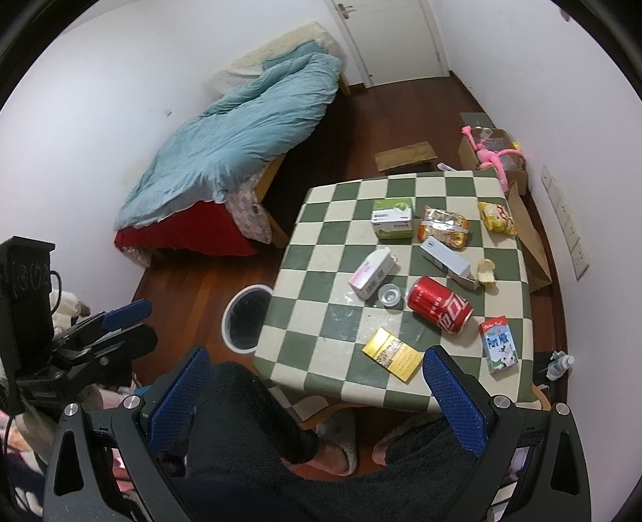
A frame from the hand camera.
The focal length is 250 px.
range the yellow pack at pixel (391,354) to the grey-blue box at pixel (449,260)	8.1 in
the orange snack bag at pixel (444,225) or the red can at pixel (439,304) farther away	The orange snack bag
direct distance the blue quilt at pixel (245,139)–the bin at pixel (247,316)	29.3 in
farther from viewpoint the checkered counter at pixel (343,225) vs the crumpled pale scrap at pixel (486,272)	The checkered counter
